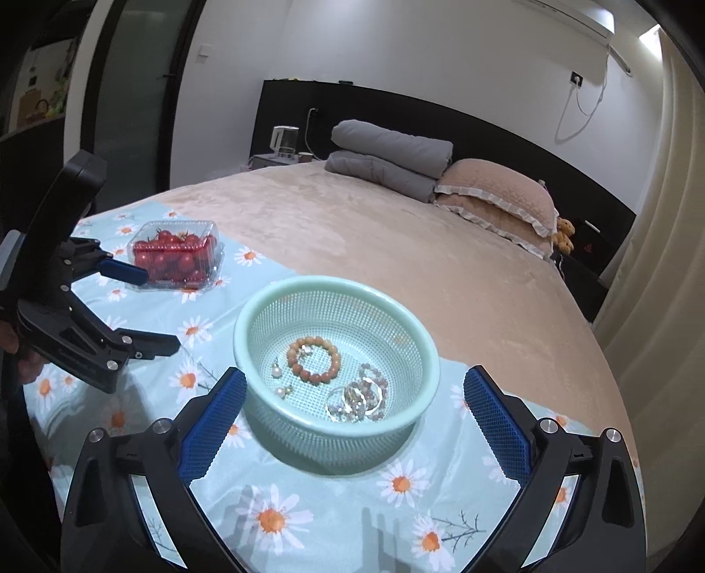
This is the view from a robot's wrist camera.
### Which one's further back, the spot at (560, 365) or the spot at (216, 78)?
the spot at (216, 78)

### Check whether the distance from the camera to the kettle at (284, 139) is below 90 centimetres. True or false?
false

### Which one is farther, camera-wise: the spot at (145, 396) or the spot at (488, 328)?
the spot at (488, 328)

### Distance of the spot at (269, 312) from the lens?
29.8 centimetres

